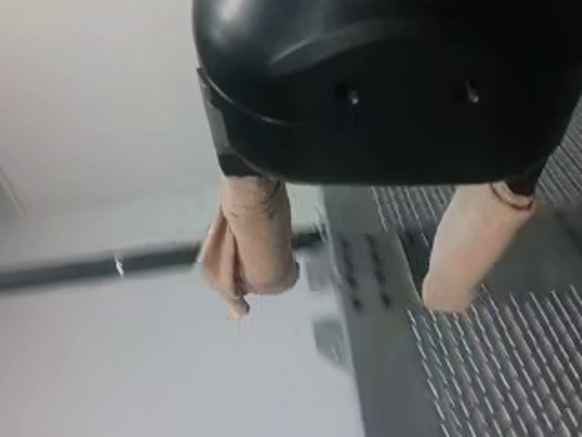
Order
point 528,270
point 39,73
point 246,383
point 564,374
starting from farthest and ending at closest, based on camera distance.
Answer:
point 39,73, point 246,383, point 528,270, point 564,374

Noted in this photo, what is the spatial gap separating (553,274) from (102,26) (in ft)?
4.75

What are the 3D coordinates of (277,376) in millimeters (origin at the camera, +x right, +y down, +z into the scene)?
(-31, 361, 1264)

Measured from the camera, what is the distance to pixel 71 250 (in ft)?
5.82

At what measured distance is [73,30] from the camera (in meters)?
1.61

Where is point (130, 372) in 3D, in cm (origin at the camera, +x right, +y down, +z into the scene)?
(-38.1, 36.6, 134.0)

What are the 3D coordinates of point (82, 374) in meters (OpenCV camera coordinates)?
(-0.497, 0.373, 1.361)

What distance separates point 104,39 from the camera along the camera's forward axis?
1625 mm

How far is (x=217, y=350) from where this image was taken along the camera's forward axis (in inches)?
53.06

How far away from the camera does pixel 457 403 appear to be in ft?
1.45

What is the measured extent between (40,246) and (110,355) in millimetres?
591

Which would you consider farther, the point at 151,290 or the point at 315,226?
the point at 151,290

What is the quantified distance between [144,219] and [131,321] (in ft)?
1.53

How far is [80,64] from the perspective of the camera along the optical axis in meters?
1.67

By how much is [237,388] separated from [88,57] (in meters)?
1.04

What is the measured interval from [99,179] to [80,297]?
19.02 inches

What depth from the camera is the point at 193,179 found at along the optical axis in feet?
6.28

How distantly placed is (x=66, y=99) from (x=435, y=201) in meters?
1.41

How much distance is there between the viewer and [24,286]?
689 millimetres

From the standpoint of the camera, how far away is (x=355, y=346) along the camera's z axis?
50.2 centimetres

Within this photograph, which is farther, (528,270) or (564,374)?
(528,270)

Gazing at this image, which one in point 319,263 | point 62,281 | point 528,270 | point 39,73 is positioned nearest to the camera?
point 528,270

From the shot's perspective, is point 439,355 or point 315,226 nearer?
point 439,355
